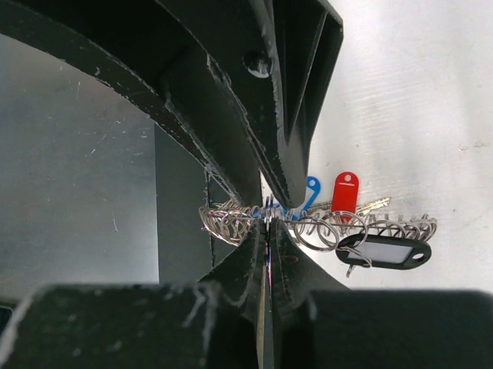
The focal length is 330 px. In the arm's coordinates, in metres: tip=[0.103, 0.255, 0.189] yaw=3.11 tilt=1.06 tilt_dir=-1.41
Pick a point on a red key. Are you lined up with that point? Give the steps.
Red key: at (345, 191)
Where the gripper would land if lowered vertically: (328, 231)
Error right in the picture ≈ 0.018 m
Error up in the picture ≈ 0.037 m
Picture right, in the arm's axes = (cos(yaw), sin(yaw)) = (cos(3.11), sin(3.11)) = (-1.000, 0.032)
Picture up, in the arm's axes = (-sin(yaw), cos(yaw)) = (-0.032, -1.000)
Move = error right · picture right + error up · picture up = 0.018 · (-1.000, 0.032) + 0.037 · (-0.032, -1.000) = (-0.019, -0.036) m
New position = tip + move = (0.103, 0.255) + (-0.019, -0.036) = (0.084, 0.219) m
Distance to move = √((-0.019)² + (-0.036)²) = 0.041 m
Lined up (within 0.02 m)? 0.041 ≥ 0.02, so no
